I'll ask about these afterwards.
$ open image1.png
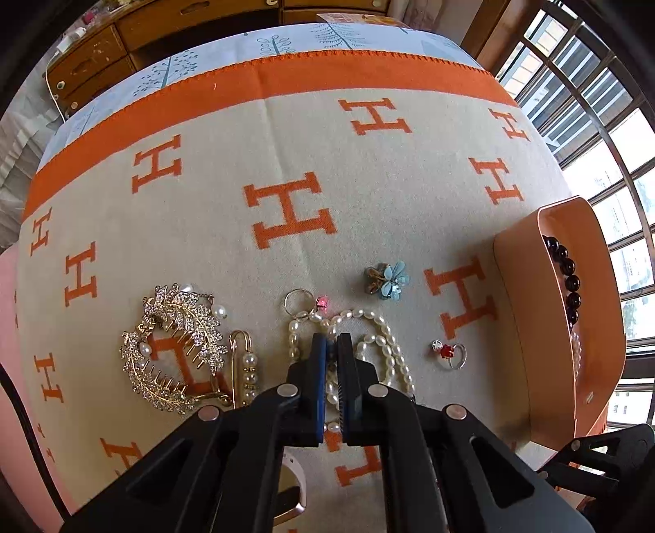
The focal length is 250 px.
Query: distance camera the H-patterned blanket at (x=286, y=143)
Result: 0.152 m or so.
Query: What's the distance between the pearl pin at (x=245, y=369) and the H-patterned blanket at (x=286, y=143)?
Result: Looks like 0.142 m.
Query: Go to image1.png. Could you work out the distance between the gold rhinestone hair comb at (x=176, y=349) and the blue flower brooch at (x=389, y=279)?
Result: Approximately 0.124 m.
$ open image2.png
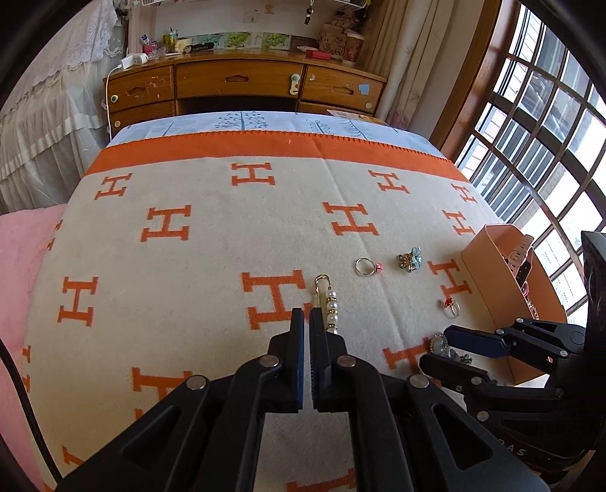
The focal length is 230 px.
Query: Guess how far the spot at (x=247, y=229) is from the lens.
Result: 0.192 m.
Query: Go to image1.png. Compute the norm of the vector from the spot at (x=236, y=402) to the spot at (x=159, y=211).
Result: I'd say 0.128 m.
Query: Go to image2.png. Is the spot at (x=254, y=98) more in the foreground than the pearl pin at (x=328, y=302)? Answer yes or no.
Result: no
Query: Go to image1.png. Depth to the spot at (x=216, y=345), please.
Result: Its depth is about 0.121 m.
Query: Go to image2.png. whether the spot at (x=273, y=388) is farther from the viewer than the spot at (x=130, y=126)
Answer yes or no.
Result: no
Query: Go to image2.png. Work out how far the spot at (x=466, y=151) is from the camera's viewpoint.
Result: The camera is 0.690 m from the spot at (x=466, y=151).
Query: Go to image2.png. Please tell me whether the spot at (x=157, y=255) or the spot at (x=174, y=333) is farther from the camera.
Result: The spot at (x=157, y=255) is the farther one.
